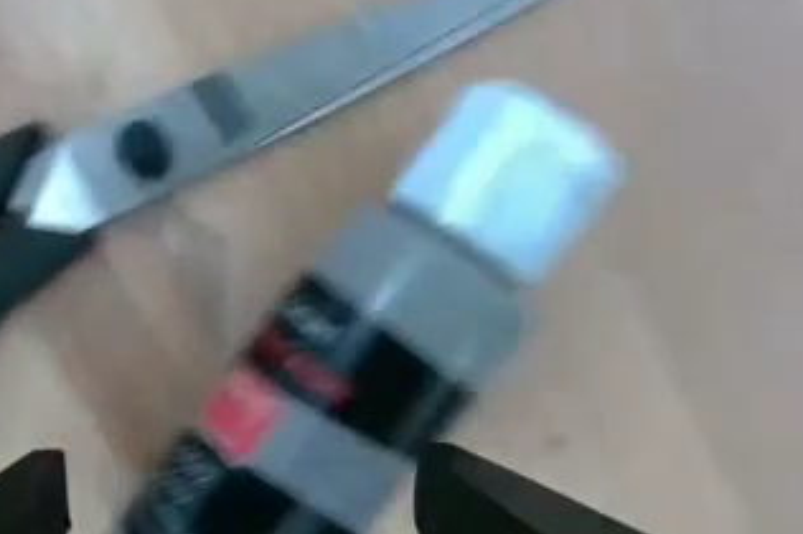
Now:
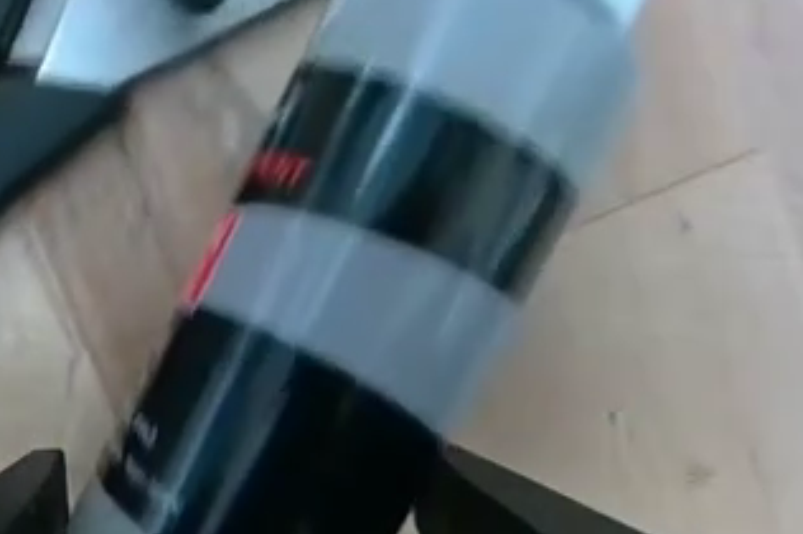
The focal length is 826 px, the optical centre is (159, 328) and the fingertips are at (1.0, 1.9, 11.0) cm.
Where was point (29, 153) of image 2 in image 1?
[23, 275]
